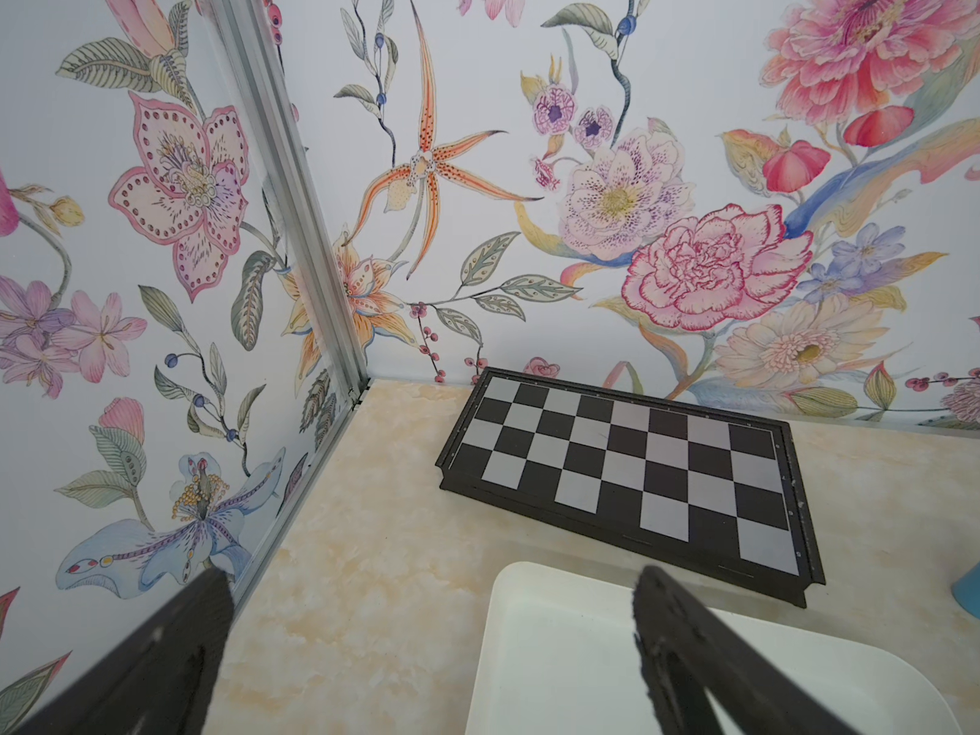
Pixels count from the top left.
Query: The white tray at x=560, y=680: how far above or below the gripper axis, as the wrist camera sees it?
Result: 9.7 inches down relative to the gripper axis.
Query: Where's the chessboard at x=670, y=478 relative to the claw, left or right?
Result: Confirmed: right.
Query: How far sideways must you move the gripper to be aligned with the white tray?
Result: It's 3.6 inches to the right.
